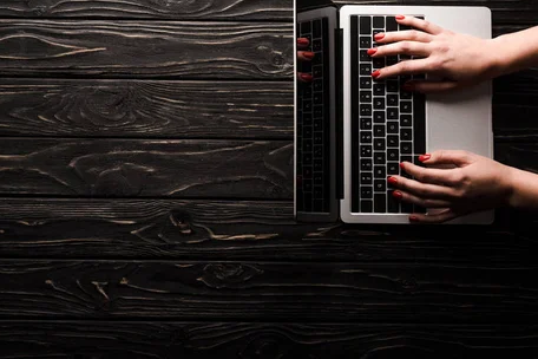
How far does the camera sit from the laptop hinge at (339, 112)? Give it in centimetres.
Approximately 127.3 centimetres.
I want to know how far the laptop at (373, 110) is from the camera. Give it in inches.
About 50.1 inches from the camera.
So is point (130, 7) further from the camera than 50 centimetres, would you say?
Yes
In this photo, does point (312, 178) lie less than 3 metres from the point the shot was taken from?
Yes
